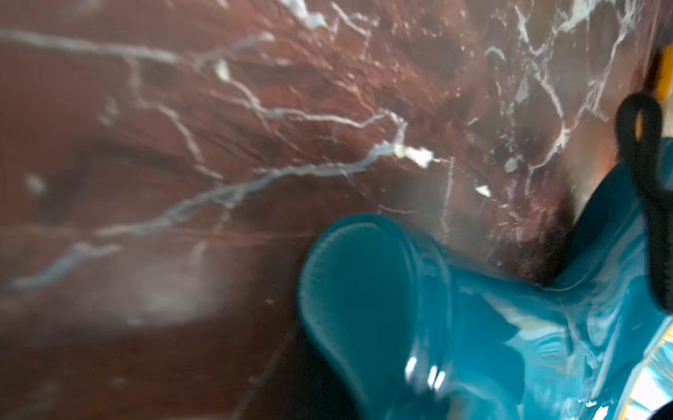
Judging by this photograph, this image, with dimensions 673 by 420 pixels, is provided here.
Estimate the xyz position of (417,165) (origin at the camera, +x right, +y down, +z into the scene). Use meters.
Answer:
(0.028, -0.014, 0.123)

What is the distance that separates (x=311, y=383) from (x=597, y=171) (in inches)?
12.09

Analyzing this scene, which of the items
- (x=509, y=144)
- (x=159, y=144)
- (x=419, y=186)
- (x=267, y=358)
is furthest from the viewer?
(x=509, y=144)

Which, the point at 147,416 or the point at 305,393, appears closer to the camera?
the point at 147,416

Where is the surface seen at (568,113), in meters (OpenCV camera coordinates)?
(0.144, -0.056, 0.215)

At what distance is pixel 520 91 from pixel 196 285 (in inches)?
6.14

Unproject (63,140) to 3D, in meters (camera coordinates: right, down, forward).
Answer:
(-0.040, -0.010, 0.064)

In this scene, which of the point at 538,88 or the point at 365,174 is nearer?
the point at 365,174

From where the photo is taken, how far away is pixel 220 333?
8.6cm

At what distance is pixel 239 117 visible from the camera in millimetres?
81

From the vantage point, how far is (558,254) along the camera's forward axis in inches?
10.07

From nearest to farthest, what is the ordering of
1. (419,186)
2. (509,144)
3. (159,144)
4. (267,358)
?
(159,144) < (267,358) < (419,186) < (509,144)

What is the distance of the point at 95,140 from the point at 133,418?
4.9cm

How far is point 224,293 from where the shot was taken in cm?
8.5

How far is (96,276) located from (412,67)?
0.092 metres

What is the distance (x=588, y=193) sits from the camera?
283 millimetres

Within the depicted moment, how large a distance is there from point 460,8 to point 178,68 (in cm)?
9.6

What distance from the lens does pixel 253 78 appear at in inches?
3.21

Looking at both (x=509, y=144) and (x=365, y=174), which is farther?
(x=509, y=144)

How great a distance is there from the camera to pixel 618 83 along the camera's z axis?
287 millimetres

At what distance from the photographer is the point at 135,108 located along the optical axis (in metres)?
0.069

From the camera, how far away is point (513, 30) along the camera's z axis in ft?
0.495

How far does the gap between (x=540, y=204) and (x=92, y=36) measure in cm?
21.9
